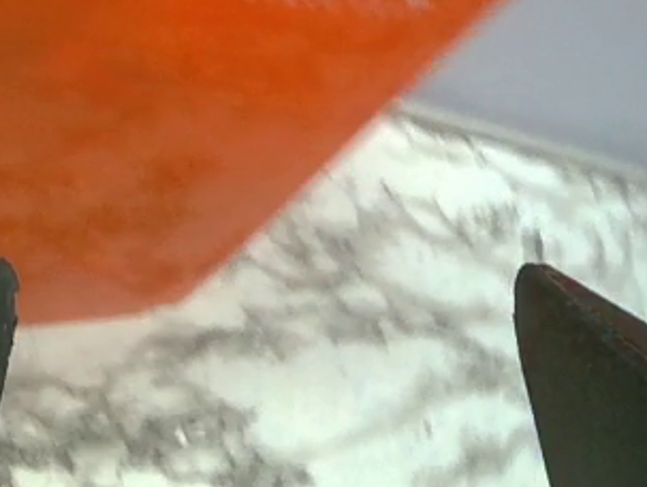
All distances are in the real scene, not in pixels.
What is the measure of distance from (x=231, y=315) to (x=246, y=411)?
6.6 centimetres

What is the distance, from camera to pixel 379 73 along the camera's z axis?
341 mm

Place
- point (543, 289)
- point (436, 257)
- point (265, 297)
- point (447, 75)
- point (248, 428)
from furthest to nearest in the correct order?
point (447, 75), point (436, 257), point (265, 297), point (248, 428), point (543, 289)

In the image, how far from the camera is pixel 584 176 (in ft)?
2.81

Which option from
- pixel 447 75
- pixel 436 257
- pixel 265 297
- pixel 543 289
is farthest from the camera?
pixel 447 75

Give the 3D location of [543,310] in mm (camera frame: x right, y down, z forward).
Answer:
(35, 10, 134)

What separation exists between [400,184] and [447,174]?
0.202ft

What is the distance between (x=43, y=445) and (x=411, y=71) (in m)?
0.29

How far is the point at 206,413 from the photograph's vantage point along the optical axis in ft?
1.72

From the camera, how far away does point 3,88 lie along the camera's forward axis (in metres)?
0.28

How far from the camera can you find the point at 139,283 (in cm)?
48.0

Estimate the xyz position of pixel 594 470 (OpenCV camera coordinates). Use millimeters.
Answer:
(36, 30, 113)

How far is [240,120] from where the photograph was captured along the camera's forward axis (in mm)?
342

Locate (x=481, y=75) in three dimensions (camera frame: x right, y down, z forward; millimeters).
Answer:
(145, -154, 763)

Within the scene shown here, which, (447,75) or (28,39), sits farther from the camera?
(447,75)

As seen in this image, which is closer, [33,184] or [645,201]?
[33,184]

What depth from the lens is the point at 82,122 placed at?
309mm

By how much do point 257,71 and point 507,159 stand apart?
1.760 ft

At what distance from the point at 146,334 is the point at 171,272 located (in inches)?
2.58

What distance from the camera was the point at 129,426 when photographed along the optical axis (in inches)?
19.44

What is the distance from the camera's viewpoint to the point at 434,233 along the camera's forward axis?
70.5 centimetres

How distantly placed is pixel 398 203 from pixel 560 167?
0.754ft

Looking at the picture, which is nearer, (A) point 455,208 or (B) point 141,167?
(B) point 141,167
